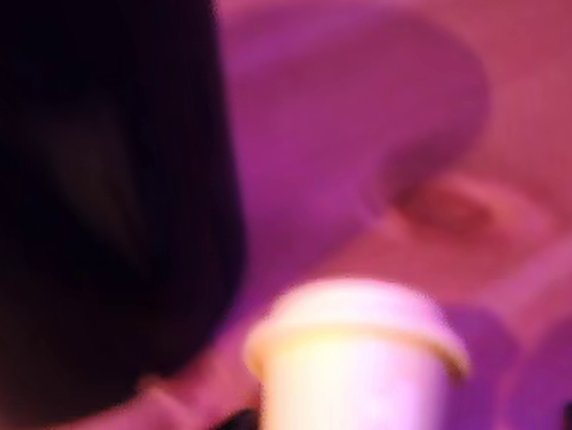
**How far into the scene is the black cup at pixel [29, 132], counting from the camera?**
Approximately 10.0 cm.

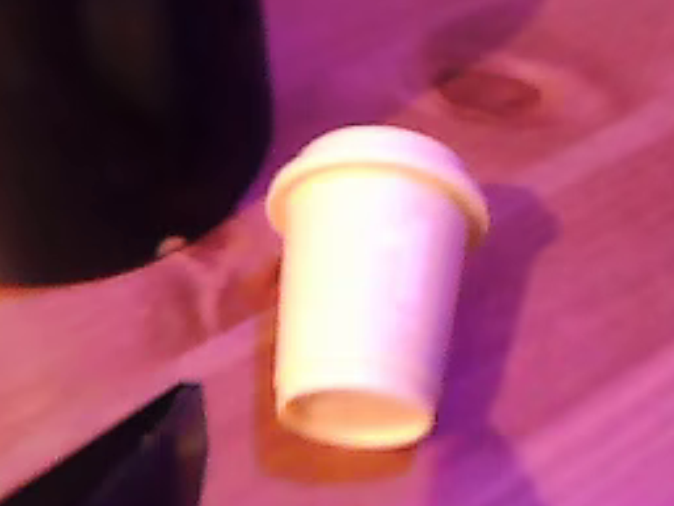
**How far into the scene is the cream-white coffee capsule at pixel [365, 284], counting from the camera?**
Approximately 17.8 cm.

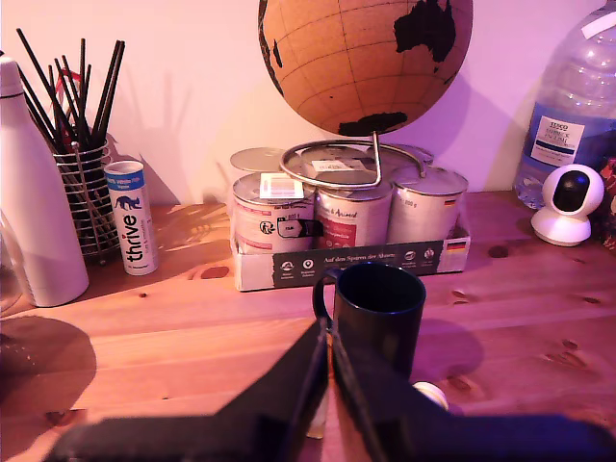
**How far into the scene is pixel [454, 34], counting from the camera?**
Approximately 44.6 cm.

